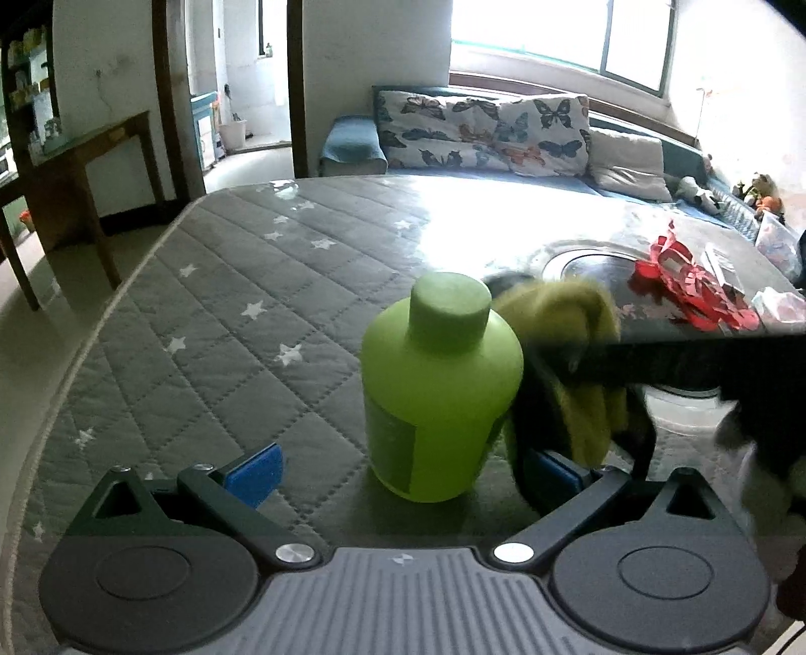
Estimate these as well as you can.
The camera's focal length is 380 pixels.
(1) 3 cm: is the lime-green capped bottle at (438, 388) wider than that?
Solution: Yes
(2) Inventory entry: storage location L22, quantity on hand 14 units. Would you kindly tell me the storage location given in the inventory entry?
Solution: The storage location is L22.
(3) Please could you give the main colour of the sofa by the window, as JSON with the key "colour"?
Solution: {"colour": "blue"}
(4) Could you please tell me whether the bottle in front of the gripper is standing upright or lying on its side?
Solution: The bottle is standing upright.
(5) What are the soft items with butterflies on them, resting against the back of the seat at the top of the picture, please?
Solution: They are cushions with a butterfly pattern.
